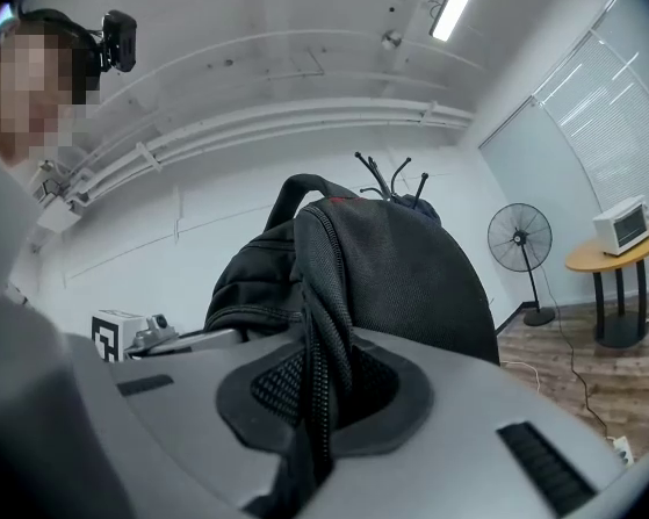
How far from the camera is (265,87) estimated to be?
4.448 feet

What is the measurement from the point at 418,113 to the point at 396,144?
1.597 ft

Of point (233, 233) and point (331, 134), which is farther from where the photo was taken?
point (331, 134)

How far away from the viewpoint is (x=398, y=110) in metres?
1.391

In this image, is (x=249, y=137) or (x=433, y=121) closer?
(x=249, y=137)

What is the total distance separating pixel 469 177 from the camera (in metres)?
1.836

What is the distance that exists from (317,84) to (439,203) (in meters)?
2.029

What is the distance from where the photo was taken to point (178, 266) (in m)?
1.404

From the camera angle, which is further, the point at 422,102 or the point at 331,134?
the point at 331,134

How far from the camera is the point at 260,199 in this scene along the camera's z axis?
1.595m

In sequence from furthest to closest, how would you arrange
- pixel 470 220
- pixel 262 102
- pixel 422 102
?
pixel 470 220 → pixel 262 102 → pixel 422 102

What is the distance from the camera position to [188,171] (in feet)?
5.287

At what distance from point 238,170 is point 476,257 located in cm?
283.2

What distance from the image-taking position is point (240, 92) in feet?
4.289

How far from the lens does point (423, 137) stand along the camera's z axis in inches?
76.07

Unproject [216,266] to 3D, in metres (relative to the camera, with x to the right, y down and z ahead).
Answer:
(-0.961, 0.074, 1.439)

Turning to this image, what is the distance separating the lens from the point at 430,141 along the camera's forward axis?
6.329 feet

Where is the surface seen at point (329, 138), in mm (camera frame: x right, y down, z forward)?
(44, -1442, 1818)

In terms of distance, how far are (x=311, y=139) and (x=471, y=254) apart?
2295 mm

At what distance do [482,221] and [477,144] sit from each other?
112.1cm

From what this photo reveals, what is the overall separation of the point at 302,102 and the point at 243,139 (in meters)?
0.629

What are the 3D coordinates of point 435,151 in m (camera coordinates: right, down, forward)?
(1.540, -1.477, 1.895)

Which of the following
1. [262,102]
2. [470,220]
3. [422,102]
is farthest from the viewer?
[470,220]
